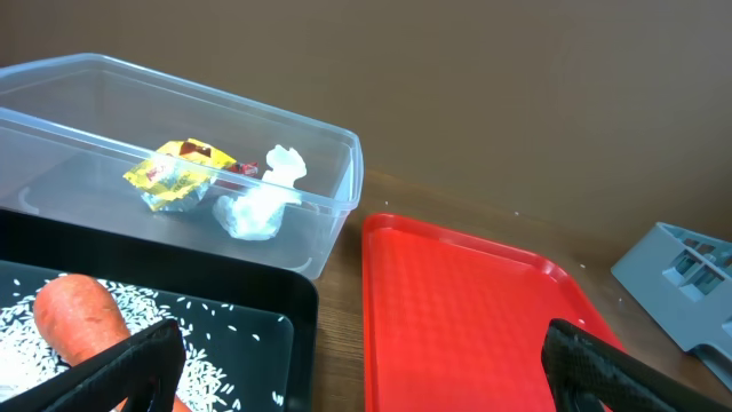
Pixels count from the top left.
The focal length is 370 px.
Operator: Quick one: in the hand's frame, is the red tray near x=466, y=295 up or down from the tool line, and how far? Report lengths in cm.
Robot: down by 20.0 centimeters
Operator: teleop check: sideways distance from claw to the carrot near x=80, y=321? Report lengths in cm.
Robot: left by 16.5 centimeters
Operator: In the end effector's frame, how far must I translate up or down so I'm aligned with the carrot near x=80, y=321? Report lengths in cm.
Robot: down by 8.1 centimeters
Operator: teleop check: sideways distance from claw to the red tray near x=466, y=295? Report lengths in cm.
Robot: right by 11.2 centimeters
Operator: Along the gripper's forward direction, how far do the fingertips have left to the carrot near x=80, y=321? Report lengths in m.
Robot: 0.091 meters
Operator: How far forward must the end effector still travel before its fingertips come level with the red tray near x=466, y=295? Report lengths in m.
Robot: 0.260 meters
